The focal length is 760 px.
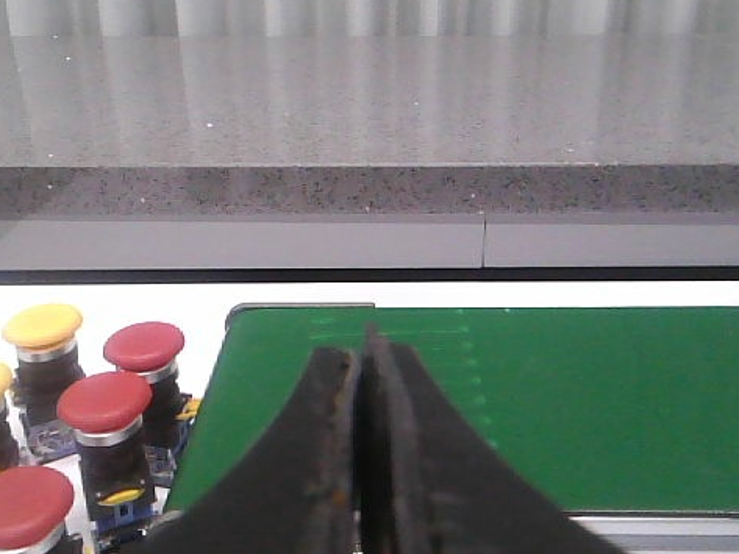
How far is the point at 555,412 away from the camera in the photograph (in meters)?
0.335

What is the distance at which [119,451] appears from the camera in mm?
336

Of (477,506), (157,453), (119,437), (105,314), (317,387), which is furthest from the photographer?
(105,314)

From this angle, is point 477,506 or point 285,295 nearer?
point 477,506

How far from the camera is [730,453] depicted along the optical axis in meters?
0.310

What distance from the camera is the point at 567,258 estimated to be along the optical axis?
0.597m

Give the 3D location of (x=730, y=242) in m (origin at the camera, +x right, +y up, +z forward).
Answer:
(0.274, 0.027, 0.588)

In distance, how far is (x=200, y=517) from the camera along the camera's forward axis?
0.071 meters

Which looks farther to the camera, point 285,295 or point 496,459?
point 285,295

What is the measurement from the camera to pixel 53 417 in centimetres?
40.4

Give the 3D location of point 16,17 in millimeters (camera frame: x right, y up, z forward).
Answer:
(-464, 340, 985)

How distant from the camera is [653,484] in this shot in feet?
0.965

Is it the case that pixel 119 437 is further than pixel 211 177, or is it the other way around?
pixel 211 177

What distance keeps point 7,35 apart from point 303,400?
1077 millimetres

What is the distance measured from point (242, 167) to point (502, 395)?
0.290 m

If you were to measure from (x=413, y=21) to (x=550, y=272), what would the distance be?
1.718ft

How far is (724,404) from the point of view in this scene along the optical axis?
338 millimetres

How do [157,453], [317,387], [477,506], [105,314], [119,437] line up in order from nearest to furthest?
[477,506] < [317,387] < [119,437] < [157,453] < [105,314]

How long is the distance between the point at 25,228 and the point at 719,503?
501 millimetres

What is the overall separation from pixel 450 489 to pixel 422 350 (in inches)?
11.93

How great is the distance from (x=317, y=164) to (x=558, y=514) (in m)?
0.497

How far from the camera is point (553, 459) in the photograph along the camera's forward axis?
308mm

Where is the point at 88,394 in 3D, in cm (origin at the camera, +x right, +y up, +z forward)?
(-12.2, -5.1, 33.8)
